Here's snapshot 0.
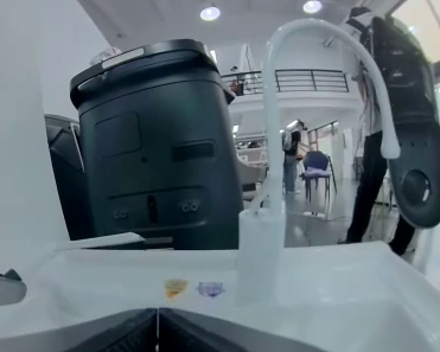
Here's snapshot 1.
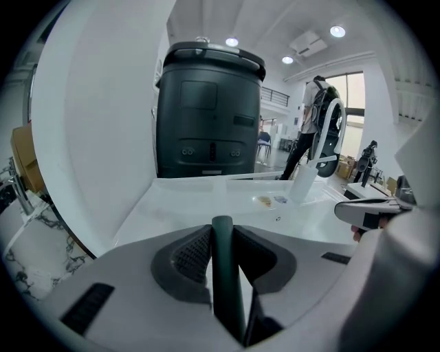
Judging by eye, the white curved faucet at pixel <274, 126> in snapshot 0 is 0.203 metres from the camera.
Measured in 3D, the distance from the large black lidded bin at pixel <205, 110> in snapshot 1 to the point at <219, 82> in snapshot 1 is 0.140 metres.
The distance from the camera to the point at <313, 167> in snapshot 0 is 3.099 metres.
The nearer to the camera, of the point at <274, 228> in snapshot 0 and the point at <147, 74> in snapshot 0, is the point at <274, 228> in snapshot 0.
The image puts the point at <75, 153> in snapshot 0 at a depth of 0.702 metres.
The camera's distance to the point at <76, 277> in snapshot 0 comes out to 0.225 metres.
